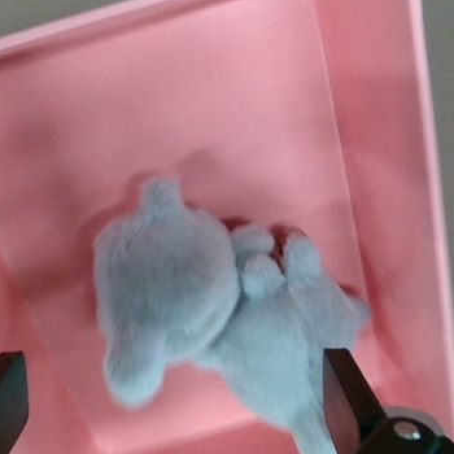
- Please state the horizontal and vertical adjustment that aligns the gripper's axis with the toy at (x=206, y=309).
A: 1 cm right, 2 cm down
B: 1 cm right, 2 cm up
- A
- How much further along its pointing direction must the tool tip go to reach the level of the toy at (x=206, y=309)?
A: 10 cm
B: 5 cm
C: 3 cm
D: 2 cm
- A
